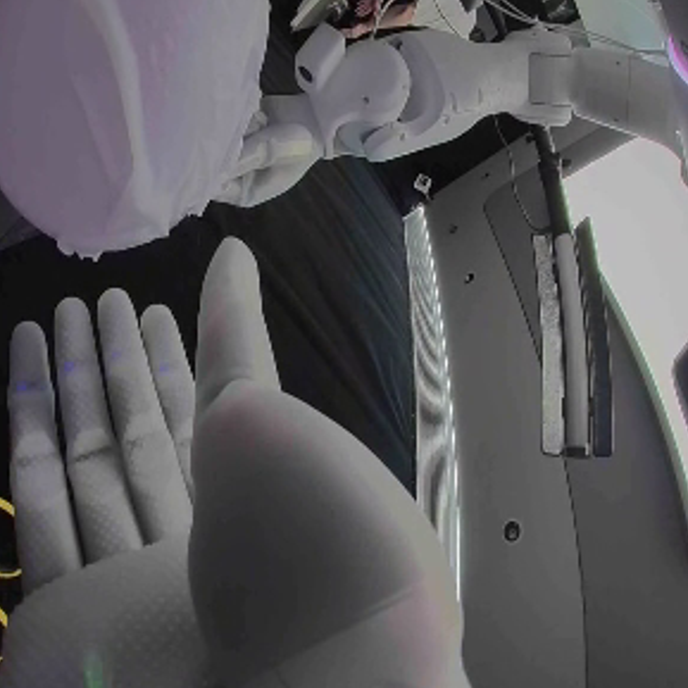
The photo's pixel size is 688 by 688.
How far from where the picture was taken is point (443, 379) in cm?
182.8

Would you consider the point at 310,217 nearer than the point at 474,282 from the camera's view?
Yes

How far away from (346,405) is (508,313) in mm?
1133

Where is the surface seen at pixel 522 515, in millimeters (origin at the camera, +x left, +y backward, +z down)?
(-764, -1177, 535)

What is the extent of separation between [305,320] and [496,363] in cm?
107.8

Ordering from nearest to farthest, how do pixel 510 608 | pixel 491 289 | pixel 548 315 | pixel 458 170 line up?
pixel 548 315, pixel 510 608, pixel 491 289, pixel 458 170

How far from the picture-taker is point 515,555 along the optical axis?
3.623 feet

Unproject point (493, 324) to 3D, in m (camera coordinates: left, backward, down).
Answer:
(-0.878, -1.811, -0.096)

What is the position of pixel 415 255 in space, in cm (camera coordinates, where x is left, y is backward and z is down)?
(-59.6, -262.2, -57.4)

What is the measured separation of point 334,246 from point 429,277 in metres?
1.05

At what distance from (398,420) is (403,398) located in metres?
0.14

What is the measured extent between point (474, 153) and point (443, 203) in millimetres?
533

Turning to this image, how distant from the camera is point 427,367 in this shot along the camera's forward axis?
1.92 meters

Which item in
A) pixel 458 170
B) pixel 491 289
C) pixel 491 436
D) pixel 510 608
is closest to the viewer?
pixel 510 608

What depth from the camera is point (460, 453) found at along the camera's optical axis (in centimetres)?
152.5

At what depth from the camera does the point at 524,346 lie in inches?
63.01

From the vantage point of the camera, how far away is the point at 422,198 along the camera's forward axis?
2991 millimetres

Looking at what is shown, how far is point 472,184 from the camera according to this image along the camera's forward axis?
2.69 metres

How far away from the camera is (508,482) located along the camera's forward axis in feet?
4.25

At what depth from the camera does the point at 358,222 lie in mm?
1989

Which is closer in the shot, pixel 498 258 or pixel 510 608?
pixel 510 608

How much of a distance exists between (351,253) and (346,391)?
0.71 m
